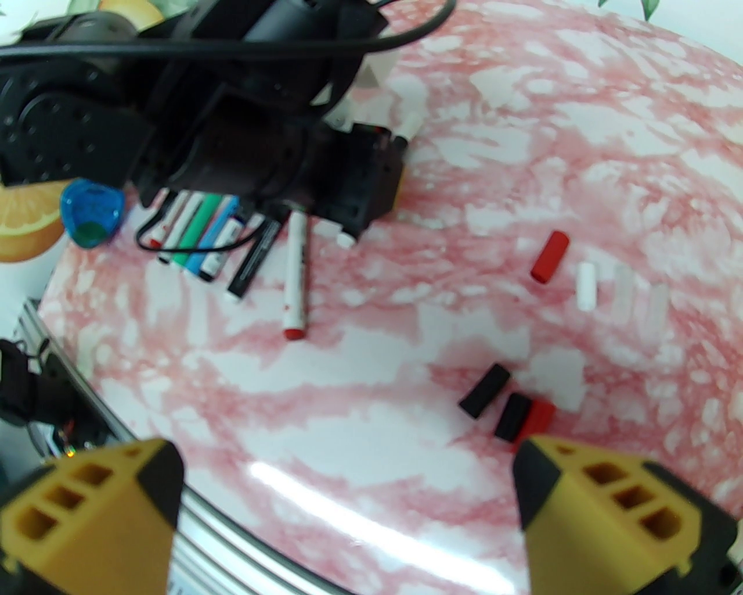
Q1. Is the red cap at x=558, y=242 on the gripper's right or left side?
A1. right

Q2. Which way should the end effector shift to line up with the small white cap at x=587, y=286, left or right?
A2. right

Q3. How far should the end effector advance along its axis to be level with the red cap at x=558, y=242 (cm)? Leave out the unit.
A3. 17.0

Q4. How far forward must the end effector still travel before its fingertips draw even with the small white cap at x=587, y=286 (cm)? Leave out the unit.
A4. 14.0

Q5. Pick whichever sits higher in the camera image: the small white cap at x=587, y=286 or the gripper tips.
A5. the small white cap at x=587, y=286

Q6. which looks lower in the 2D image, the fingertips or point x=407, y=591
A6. point x=407, y=591

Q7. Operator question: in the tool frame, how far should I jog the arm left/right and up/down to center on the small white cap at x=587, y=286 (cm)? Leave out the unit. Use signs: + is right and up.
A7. 15.9, -2.1

